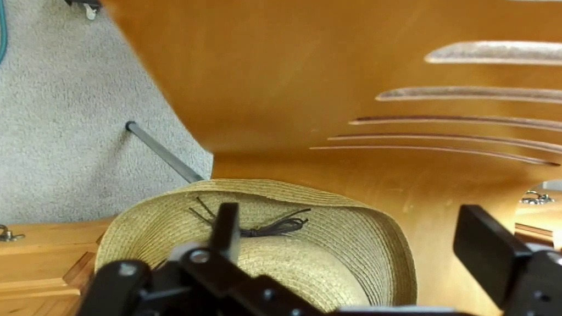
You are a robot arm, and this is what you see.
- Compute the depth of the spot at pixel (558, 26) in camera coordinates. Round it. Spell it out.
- Thirteen centimetres
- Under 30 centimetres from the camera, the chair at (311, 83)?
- Yes
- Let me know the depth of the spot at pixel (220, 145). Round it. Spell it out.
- Twenty-nine centimetres
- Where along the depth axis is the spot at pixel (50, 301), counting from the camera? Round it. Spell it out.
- Thirty-three centimetres
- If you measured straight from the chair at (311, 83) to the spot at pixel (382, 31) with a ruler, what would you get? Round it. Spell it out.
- Five centimetres
